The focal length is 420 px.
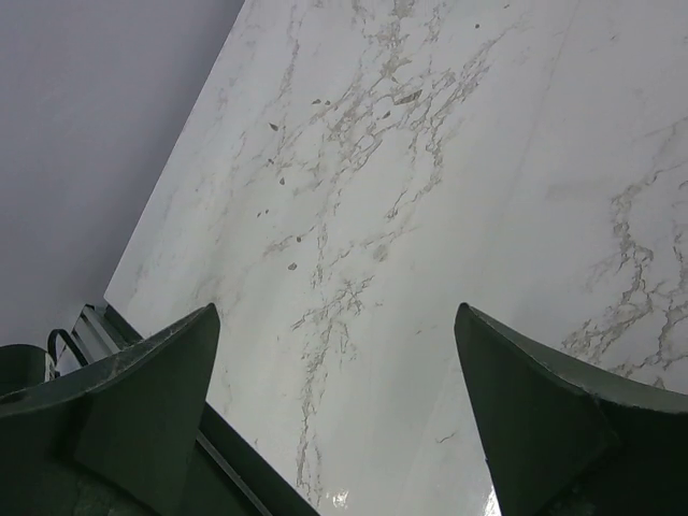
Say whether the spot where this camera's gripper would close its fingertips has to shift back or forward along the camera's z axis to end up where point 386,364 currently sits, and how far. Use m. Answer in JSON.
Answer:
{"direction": "forward", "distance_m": 0.113}

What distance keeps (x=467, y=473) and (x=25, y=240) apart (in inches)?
27.11

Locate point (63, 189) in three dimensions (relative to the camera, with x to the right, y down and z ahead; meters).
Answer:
(-0.427, -0.106, 0.638)

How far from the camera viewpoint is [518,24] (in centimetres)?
29.0

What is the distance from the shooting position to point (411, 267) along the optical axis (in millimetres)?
276

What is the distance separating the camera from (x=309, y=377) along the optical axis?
0.301m

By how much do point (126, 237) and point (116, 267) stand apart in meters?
0.053

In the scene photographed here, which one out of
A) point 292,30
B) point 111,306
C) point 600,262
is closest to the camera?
point 600,262

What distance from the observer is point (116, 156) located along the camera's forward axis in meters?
0.677

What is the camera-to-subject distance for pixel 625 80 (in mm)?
226

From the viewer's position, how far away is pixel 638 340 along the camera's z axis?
7.09 inches

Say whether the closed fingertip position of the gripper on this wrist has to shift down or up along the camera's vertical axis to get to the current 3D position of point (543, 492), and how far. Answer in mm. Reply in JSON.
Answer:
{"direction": "down", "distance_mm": 28}

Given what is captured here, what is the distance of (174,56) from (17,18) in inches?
8.26

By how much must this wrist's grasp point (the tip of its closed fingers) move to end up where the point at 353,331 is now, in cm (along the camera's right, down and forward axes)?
(1.0, 2.9, 14.0)

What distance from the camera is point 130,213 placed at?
0.707 m

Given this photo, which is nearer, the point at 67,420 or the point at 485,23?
the point at 67,420

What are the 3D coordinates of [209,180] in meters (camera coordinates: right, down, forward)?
(-0.171, -0.102, 0.539)

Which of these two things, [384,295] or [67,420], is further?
[384,295]

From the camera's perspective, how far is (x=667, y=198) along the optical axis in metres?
0.192

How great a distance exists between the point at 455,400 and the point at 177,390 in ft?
0.521

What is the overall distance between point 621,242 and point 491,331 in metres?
0.126

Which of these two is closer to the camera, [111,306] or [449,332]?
[449,332]

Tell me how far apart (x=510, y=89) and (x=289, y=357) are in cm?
24.5

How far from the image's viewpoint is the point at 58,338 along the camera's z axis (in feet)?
2.199

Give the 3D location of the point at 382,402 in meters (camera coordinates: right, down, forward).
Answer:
(0.024, 0.087, 0.254)

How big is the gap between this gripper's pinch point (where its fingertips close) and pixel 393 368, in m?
0.122

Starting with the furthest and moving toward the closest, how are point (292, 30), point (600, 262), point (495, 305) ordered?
point (292, 30), point (495, 305), point (600, 262)
